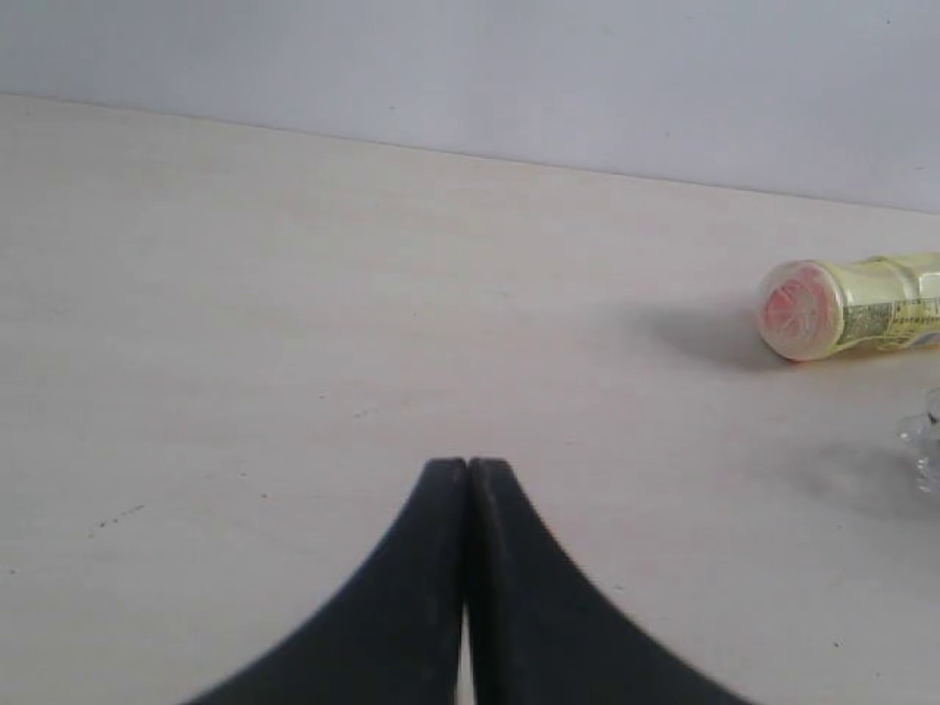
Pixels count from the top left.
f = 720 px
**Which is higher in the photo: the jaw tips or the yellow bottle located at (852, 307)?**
The yellow bottle located at (852, 307).

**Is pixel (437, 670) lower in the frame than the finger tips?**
Yes.

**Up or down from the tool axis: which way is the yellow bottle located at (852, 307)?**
Down.

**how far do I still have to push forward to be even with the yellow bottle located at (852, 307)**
Approximately 0.308m.

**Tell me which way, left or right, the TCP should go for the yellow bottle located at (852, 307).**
Right.

